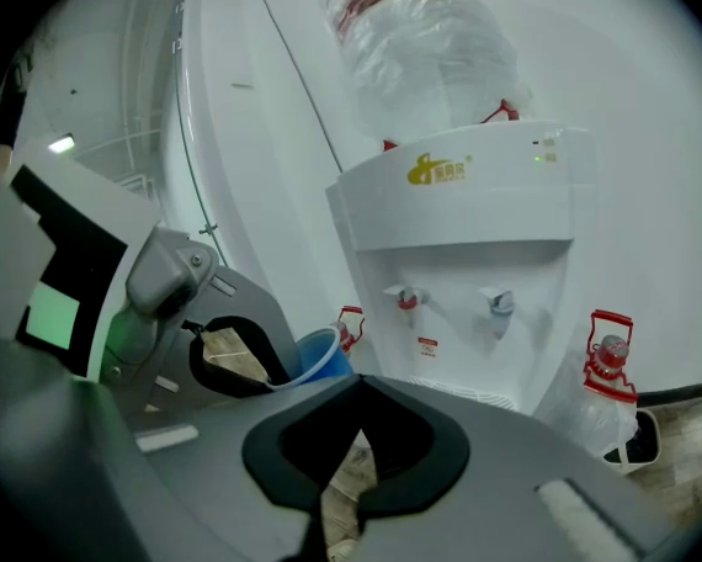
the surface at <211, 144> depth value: 17.9in.
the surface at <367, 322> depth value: 12.6in.
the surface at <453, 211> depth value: 6.2in.
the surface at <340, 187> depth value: 8.8in.
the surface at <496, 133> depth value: 4.1in.
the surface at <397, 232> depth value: 8.1in.
